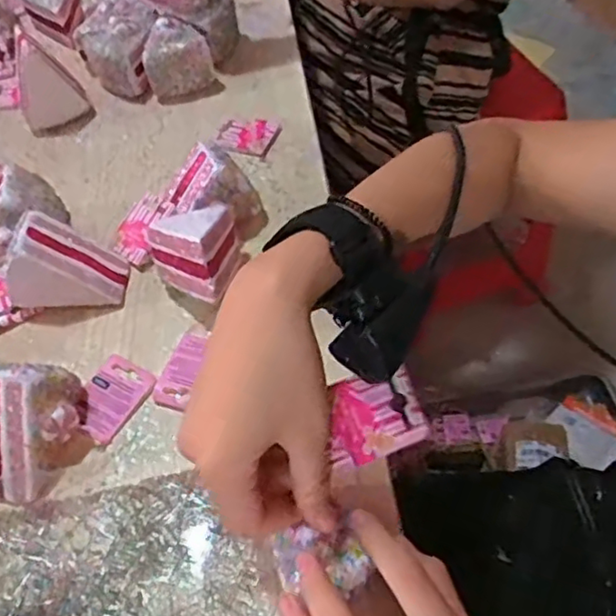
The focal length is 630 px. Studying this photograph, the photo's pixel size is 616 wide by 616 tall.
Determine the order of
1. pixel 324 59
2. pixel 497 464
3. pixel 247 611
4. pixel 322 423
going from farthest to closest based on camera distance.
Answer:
pixel 497 464 > pixel 324 59 > pixel 247 611 > pixel 322 423

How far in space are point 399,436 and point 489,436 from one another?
0.851 m

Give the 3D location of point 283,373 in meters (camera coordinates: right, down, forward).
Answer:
(-0.011, 0.030, 0.286)

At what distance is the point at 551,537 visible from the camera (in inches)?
18.74

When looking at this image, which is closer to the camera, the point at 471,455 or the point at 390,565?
the point at 390,565

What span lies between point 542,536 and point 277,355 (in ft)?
1.020

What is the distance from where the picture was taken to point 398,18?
79.7 cm

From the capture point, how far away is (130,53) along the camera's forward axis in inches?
24.80

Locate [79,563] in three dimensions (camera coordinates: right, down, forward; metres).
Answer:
(-0.139, 0.155, 0.379)

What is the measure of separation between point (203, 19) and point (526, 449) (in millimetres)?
746

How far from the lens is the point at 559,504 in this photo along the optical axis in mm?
493

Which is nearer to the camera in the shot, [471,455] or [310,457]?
[310,457]

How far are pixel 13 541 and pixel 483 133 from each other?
1.276ft

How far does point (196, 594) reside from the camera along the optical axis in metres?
0.363

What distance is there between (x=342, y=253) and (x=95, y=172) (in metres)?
0.372

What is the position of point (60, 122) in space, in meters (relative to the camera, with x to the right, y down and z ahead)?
(-0.252, -0.189, 0.639)

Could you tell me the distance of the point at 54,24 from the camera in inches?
27.90

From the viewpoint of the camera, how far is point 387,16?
0.796 m

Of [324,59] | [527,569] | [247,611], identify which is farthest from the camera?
[324,59]

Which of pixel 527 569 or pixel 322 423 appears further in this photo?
pixel 527 569

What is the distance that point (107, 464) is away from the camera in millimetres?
417

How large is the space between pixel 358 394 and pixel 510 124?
0.207m

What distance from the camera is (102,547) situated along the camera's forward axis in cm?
38.5
